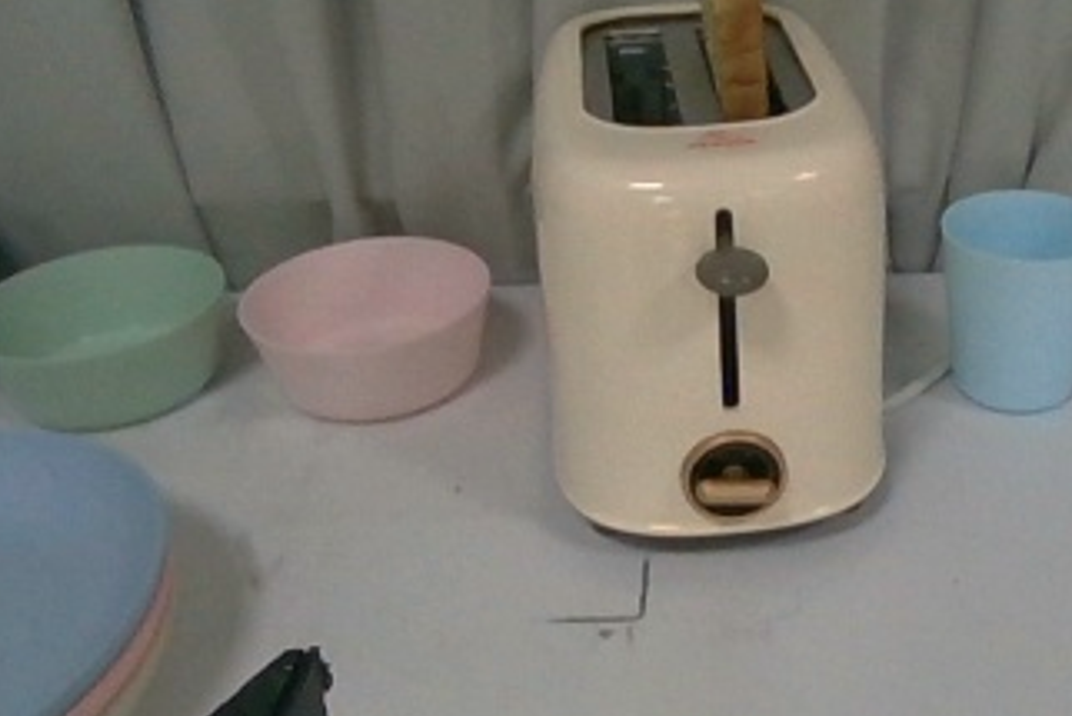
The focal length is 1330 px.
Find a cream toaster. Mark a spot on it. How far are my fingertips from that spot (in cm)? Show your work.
Where the fingertips would meet: at (811, 657), depth ≈ 10.0 cm
Cream toaster: at (710, 244), depth ≈ 45.7 cm
Forward = object depth - fingertip depth = 45.7 - 10.0 = 35.7 cm
Right of the fingertips ≈ -0.7 cm
Down from the fingertips ≈ -6.2 cm
Distance = sqrt(forward^2 + right^2 + down^2) = sqrt(35.7^2 + (-0.7)^2 + (-6.2)^2) = 36.2 cm
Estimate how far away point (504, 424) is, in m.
0.61
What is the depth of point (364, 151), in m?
0.68
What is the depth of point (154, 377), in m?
0.61
